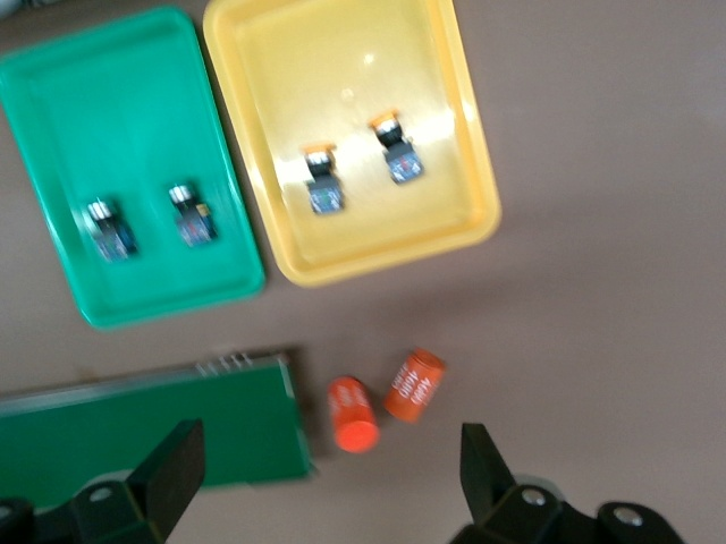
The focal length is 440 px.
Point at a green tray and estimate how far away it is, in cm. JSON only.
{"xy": [109, 104], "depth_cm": 52.9}
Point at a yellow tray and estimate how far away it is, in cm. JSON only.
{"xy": [309, 68], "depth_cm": 49.9}
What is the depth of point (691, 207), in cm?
49.6
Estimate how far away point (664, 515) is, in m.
0.574
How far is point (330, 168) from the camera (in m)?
0.509
